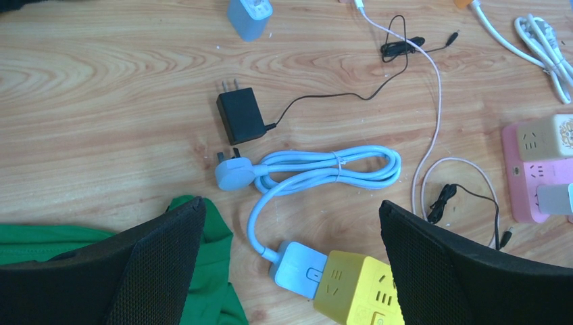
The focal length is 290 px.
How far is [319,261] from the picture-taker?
28.9 cm

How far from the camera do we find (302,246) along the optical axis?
28.6 centimetres

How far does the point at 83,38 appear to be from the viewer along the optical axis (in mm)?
264

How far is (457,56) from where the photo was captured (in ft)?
1.467

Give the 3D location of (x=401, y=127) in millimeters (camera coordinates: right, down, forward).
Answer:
(146, -50, 387)

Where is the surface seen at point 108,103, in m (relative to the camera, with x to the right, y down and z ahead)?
(-0.168, -0.057, 0.265)

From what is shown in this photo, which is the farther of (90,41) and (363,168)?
(363,168)

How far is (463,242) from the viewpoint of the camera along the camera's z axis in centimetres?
8.9

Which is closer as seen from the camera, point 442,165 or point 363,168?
point 363,168

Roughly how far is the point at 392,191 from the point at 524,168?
0.733 feet

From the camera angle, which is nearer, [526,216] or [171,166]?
[171,166]

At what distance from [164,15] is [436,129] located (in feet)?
1.203

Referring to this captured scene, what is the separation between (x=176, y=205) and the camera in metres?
0.250

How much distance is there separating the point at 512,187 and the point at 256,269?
16.04 inches

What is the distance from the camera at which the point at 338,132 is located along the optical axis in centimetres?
35.0

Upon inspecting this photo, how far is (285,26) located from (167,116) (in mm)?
173

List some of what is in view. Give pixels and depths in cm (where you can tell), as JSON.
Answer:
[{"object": "coiled pale-blue cable", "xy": [324, 169]}, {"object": "green cloth", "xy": [216, 271], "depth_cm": 25.4}]

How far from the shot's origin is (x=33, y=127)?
0.242 m
